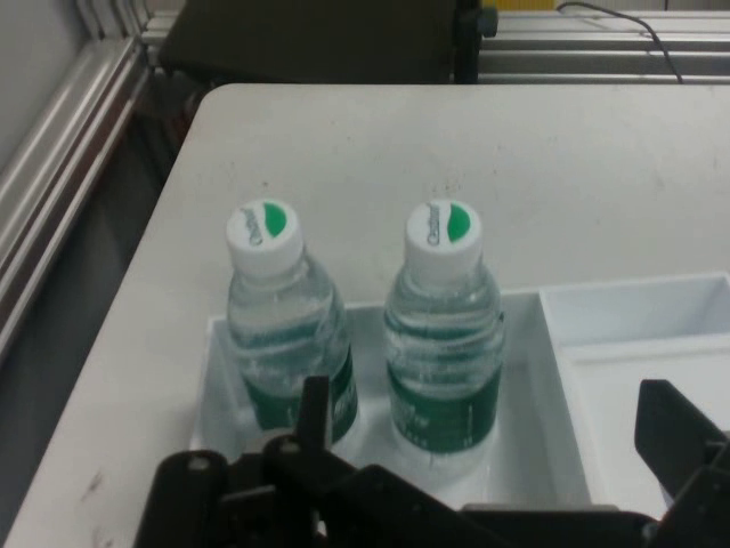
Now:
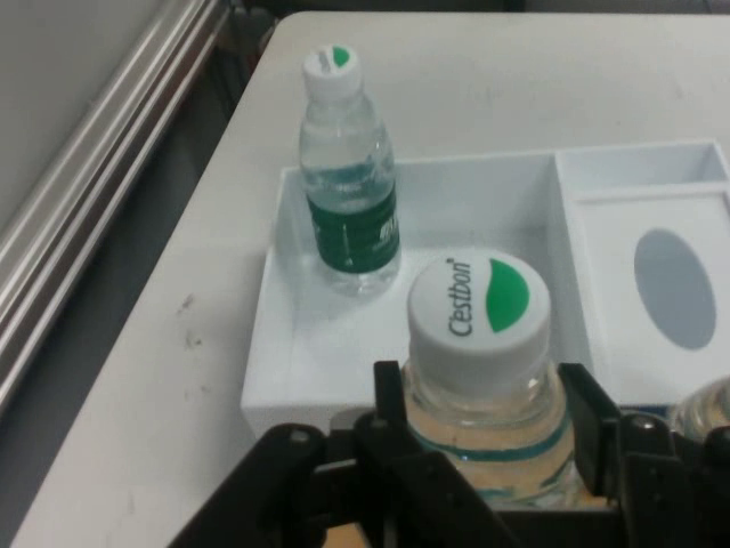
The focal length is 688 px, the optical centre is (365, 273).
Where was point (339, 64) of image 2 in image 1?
[273, 233]
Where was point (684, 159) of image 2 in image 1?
[692, 294]
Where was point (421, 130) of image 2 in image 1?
[374, 234]
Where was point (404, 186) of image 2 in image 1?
[362, 333]
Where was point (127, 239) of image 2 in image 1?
[37, 340]
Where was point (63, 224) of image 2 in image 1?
out of view
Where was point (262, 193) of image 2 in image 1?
[189, 321]
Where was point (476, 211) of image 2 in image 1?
hidden
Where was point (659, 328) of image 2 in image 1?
out of view
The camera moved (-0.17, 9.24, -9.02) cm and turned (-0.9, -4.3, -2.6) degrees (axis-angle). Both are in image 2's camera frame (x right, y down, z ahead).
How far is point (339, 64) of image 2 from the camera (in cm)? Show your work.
Match in image 1: (273, 233)
Lens distortion: small
With the camera's turn undone = (273, 233) rotated by (0.9, 4.3, 2.6) degrees = (327, 220)
Disparity in y = 220 - 64 = 156 px
Pixels from centre = 220 - 273 = -53 px
Depth = (focal length · move down - pixels from centre · move ahead) / disparity = (688 · 9.24 - (-53) · (-9.02)) / 156 = (6357.12 - 478.06) / 156 = 5879.06 / 156 = 37.7 cm
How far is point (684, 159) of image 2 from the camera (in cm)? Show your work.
Match in image 1: (692, 294)
Lens distortion: small
With the camera's turn undone = (692, 294) rotated by (0.9, 4.3, 2.6) degrees = (756, 300)
Disparity in y = 300 - 159 = 141 px
Pixels from centre = 300 - 273 = 27 px
Depth = (focal length · move down - pixels from centre · move ahead) / disparity = (688 · 9.24 - 27 · (-9.02)) / 141 = (6357.12 - (-243.54)) / 141 = 6600.66 / 141 = 46.8 cm
